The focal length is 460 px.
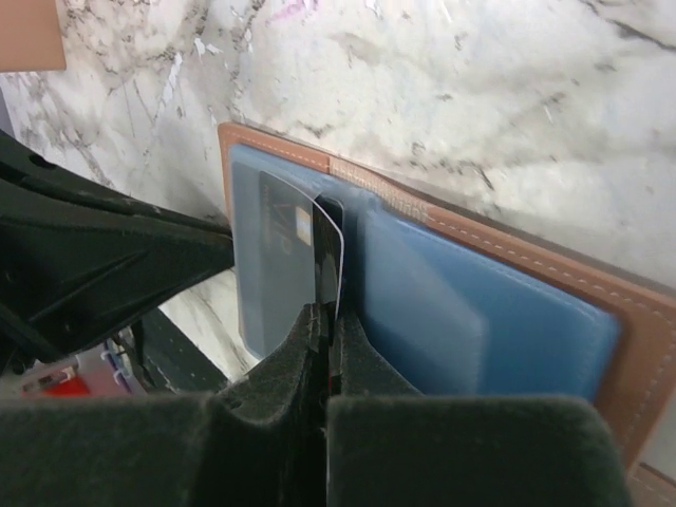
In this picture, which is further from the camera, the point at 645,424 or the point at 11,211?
the point at 11,211

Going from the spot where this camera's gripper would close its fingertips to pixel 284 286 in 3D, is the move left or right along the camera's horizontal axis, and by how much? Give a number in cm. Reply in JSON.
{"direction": "left", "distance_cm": 1.9}

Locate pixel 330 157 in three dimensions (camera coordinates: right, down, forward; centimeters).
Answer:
(-0.2, -2.9, 14.1)

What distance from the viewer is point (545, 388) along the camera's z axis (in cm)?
10.0

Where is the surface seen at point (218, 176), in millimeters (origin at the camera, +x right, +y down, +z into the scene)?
(-52, -33, 201)

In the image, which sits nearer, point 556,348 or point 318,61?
point 556,348

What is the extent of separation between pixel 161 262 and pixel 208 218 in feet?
0.131

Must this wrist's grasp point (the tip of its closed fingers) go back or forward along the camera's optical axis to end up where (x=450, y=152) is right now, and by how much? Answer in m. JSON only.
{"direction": "back", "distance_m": 0.040}

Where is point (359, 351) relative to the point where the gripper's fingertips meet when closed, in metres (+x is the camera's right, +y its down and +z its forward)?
(0.006, 0.001, -0.049)

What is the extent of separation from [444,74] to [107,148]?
269 millimetres

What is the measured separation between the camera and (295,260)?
16.2cm

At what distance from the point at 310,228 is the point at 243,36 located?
7.0 centimetres

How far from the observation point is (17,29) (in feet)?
0.952

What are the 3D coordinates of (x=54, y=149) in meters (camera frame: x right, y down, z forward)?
(-0.257, -0.094, 0.420)

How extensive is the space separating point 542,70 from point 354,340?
0.070 meters

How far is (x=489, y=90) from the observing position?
0.319 feet

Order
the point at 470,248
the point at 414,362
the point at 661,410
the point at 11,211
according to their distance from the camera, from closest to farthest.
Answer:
the point at 661,410, the point at 470,248, the point at 414,362, the point at 11,211

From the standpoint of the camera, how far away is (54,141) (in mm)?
411

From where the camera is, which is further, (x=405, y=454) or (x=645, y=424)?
(x=645, y=424)

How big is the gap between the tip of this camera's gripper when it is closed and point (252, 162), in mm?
62

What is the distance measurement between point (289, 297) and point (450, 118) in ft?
0.300

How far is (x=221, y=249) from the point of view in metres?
0.192

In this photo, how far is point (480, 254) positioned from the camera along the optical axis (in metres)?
0.107

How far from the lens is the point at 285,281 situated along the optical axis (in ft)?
0.560

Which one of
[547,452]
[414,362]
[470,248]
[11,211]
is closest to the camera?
[547,452]

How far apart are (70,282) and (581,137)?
0.593 feet

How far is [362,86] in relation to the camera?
12.4 cm
